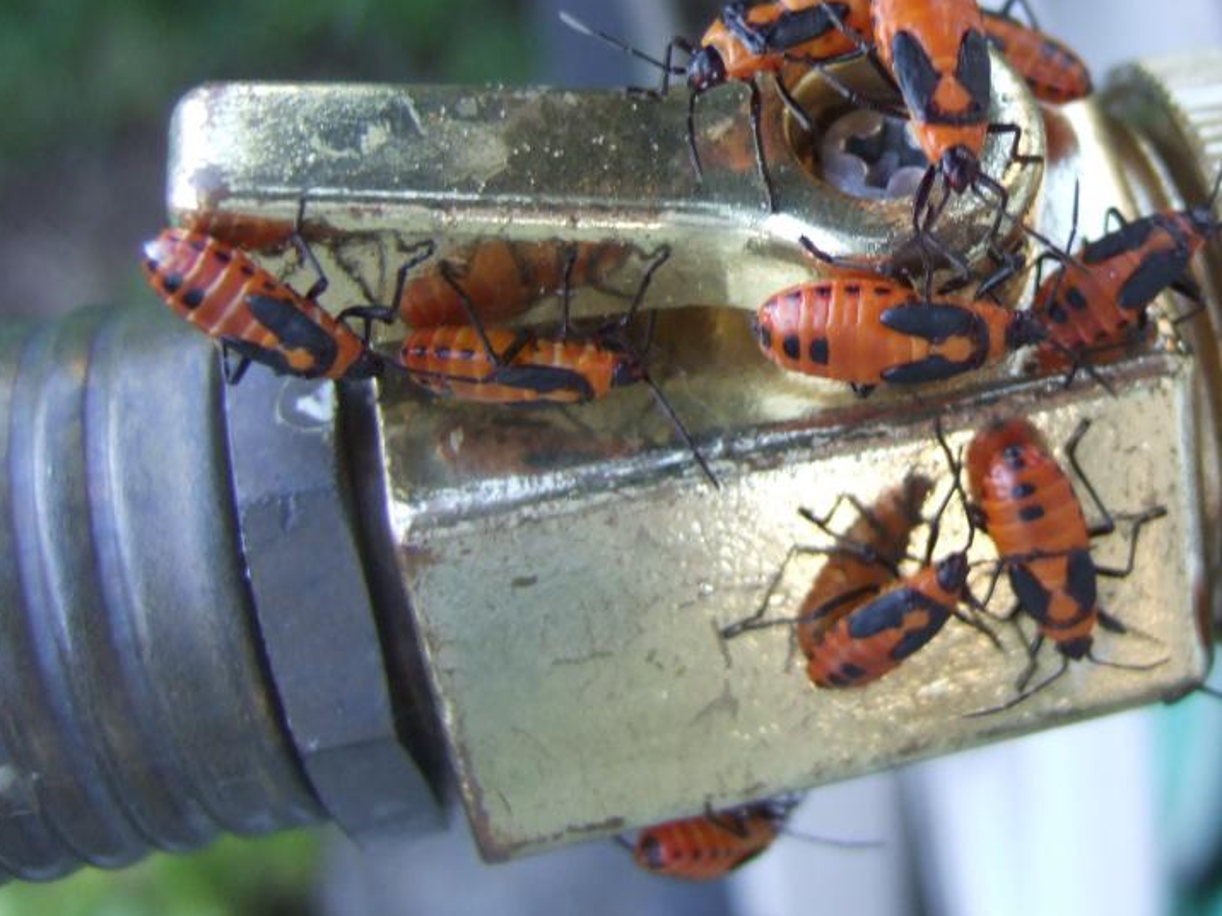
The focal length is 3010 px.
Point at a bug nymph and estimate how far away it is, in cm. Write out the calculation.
Position in the image: (540, 358)
Endpoints: (402, 347), (648, 368)
Span in the image = sqrt((648 - 402)^2 + (368 - 347)^2) = 247 px
Actual span: about 1.3 cm
Distance = focal length * actual span / span in the image = 3010 * 1.3 / 247 = 15.8 cm
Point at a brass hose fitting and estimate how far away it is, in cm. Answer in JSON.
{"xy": [1175, 426], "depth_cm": 17.0}
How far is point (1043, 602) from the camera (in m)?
0.17
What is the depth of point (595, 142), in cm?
16.2
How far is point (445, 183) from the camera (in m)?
0.16
